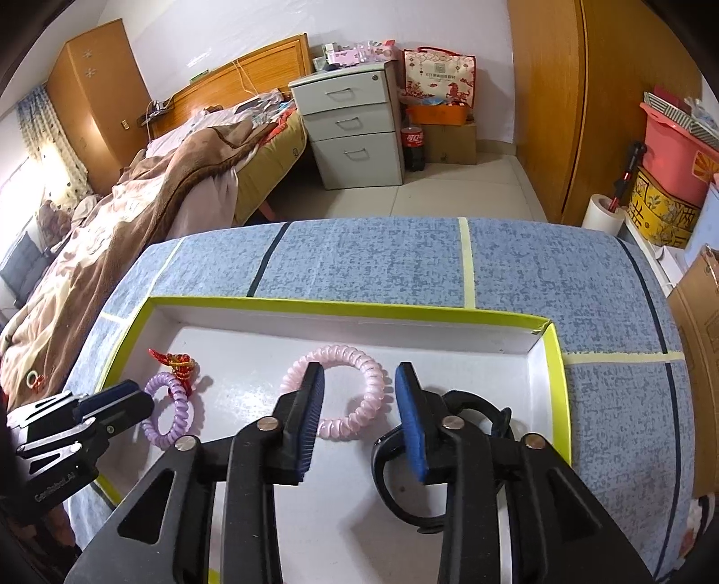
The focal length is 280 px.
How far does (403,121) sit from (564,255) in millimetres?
1235

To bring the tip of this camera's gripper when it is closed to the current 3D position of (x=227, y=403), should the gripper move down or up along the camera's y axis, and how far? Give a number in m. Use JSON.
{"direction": "down", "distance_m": 0.024}

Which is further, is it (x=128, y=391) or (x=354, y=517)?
(x=128, y=391)

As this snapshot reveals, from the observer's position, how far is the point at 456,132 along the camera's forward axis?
3.562ft

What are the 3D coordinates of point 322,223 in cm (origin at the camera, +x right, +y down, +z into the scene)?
(-3.0, -6.8, 23.0)

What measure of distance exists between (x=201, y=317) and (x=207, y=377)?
1.74 inches

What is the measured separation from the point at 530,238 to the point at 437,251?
7.7 cm

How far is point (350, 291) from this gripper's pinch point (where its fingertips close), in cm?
6.5

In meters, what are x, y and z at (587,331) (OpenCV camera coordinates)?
(0.139, 0.018, 0.124)

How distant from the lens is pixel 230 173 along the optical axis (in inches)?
28.71

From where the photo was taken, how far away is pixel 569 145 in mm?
535

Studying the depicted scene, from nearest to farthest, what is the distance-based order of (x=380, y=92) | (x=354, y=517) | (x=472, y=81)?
(x=354, y=517)
(x=380, y=92)
(x=472, y=81)

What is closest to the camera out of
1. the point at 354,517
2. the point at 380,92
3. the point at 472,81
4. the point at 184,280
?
the point at 354,517

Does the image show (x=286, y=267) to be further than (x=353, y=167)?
No

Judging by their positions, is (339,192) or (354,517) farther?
(339,192)

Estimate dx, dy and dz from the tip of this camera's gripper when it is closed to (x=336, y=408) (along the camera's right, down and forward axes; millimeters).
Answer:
(-12, 17, 4)

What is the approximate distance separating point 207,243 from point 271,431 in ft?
0.828

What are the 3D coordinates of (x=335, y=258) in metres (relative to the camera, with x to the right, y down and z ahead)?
(-0.016, -0.032, 0.199)

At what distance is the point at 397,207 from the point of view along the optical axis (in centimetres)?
108.3

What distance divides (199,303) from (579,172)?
950mm

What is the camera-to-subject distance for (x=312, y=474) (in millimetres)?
114

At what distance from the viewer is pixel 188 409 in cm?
14.6

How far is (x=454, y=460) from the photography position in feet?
0.210

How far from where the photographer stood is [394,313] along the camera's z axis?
0.426 feet

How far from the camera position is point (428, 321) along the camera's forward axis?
127 mm

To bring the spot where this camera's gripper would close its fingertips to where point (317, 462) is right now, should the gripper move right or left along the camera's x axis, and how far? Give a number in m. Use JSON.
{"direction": "left", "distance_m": 0.021}

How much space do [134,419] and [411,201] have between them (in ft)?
3.786
